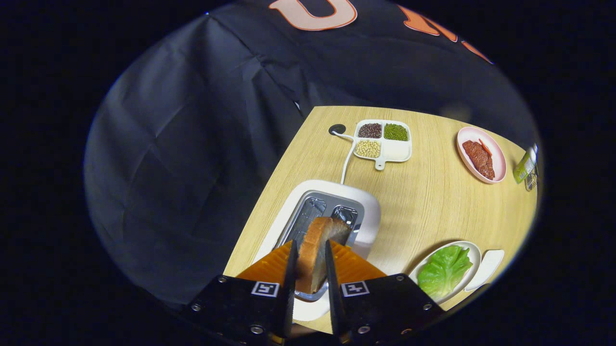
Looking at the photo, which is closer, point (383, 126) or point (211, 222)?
point (383, 126)

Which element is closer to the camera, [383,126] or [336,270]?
[336,270]

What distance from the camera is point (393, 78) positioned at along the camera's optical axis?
416 mm

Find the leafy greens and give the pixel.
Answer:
(445, 271)

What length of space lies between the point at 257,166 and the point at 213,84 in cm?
54.2

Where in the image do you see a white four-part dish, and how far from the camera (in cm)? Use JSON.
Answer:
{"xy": [399, 153], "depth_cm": 34.8}

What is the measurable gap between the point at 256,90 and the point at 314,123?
38.3 centimetres

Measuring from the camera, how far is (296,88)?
688 mm

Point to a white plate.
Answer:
[474,252]

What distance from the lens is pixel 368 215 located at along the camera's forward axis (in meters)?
0.156

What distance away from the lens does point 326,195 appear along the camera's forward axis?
187 mm

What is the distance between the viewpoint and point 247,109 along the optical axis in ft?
2.150

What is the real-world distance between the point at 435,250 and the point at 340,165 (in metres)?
0.335

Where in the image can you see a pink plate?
[500, 163]

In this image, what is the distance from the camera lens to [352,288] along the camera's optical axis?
0.199 feet

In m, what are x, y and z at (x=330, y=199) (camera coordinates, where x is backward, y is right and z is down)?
(-0.182, 0.021, 0.028)

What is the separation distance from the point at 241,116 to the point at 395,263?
84.3cm

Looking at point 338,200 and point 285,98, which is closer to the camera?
point 338,200

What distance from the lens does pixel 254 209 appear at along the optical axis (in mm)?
431

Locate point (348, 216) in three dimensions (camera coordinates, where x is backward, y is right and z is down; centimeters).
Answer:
(-16.4, 4.0, 4.7)

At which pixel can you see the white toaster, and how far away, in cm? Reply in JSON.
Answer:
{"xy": [365, 211], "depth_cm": 15.9}

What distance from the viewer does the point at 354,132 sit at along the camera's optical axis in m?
0.432
